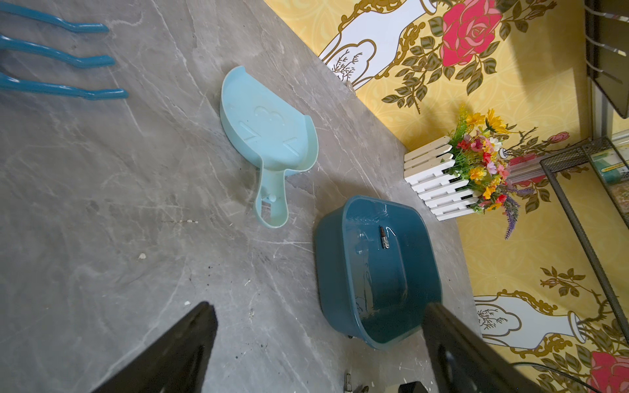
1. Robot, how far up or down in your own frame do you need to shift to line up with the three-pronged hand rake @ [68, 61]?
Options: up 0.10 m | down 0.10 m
up 0.10 m
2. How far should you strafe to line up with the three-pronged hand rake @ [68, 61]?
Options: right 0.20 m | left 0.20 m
left 0.20 m
